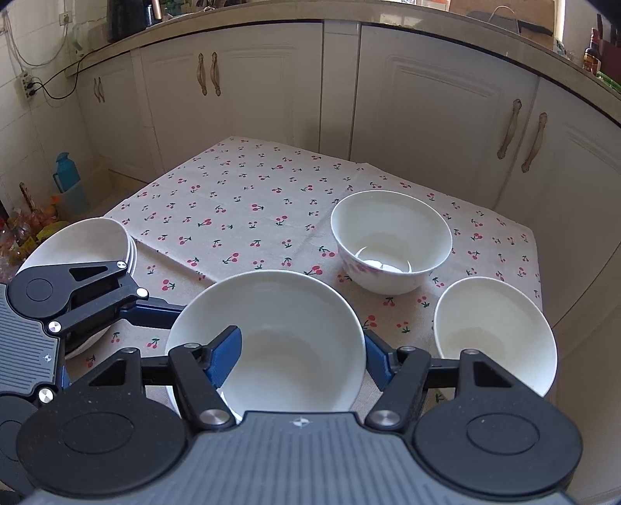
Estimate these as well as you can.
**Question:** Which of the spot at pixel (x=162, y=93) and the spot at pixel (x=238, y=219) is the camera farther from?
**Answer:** the spot at pixel (x=162, y=93)

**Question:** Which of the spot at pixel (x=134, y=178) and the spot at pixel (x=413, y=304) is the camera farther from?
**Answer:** the spot at pixel (x=134, y=178)

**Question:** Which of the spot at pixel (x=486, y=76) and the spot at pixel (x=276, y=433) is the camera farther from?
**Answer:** the spot at pixel (x=486, y=76)

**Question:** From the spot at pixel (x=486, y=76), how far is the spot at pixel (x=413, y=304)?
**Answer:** about 0.50 m

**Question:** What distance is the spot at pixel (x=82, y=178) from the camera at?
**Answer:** about 1.25 m

